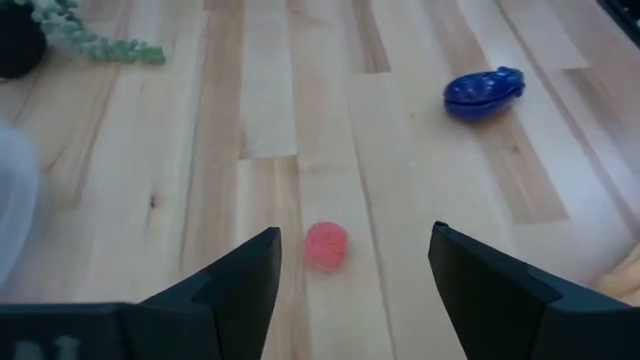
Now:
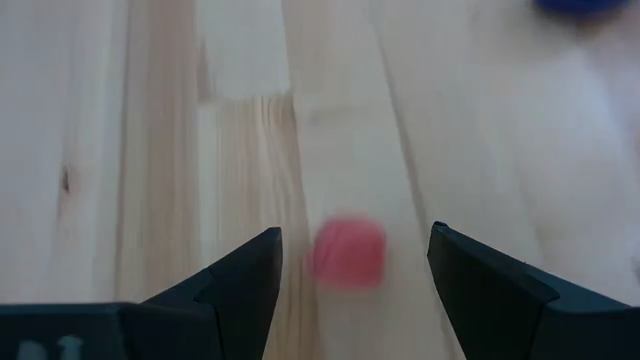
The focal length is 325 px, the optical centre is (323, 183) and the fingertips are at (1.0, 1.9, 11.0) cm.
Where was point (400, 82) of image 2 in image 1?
[364, 153]
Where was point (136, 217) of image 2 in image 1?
[196, 225]
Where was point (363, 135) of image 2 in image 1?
[340, 182]
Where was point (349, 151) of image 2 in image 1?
[331, 191]
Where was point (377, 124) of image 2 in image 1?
[348, 177]
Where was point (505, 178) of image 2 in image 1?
[425, 210]
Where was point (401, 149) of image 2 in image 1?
[362, 192]
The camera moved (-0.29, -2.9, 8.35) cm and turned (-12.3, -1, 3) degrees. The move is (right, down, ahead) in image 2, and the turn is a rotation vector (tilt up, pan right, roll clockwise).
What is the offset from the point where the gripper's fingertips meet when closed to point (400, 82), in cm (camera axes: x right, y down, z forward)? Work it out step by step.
Match in image 1: (364, 153)
Lens distortion: small
With the camera's turn undone = (364, 153) rotated by (12.3, 1, -3) degrees = (368, 78)
Disparity in x = 368 - 400 = -32 px
Pixels from centre = 368 - 323 = 45 px
Depth = (focal length × move right - pixels from centre × move ahead) / disparity = (325 × (-0.29) - 45 × 8.35) / (-32) = (-94.25 - 375.75) / (-32) = -470 / (-32) = 14.7 cm
Right of the camera = (x - centre x) × depth / focal length = (400 - 323) × 14.7 / 325 = 3.5 cm
Down from the camera = (y - centre y) × depth / focal length = (82 - 183) × 14.7 / 325 = -4.6 cm
Offset = (right, down, depth) - fingertips = (3.5, -4.6, 14.7) - (1.0, 1.9, 11.0) = (2.5, -6.5, 3.7) cm
Is that point where the fingertips would close? no
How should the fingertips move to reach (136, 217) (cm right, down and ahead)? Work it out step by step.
Match in image 1: (196, 225)
Lens distortion: small
With the camera's turn undone = (196, 225) rotated by (12.3, 1, -3) degrees = (204, 161)
Disparity in x = 204 - 136 = 68 px
Pixels from centre = 204 - 323 = -119 px
Depth = (focal length × move right - pixels from centre × move ahead) / disparity = (325 × (-0.29) - (-119) × 8.35) / 68 = (-94.25 - (-993.65)) / 68 = 899.4 / 68 = 13.2 cm
Right of the camera = (x - centre x) × depth / focal length = (136 - 323) × 13.2 / 325 = -7.6 cm
Down from the camera = (y - centre y) × depth / focal length = (217 - 183) × 13.2 / 325 = 1.4 cm
Offset = (right, down, depth) - fingertips = (-7.6, 1.4, 13.2) - (1.0, 1.9, 11.0) = (-8.6, -0.5, 2.2) cm
Is that point where the fingertips would close? no
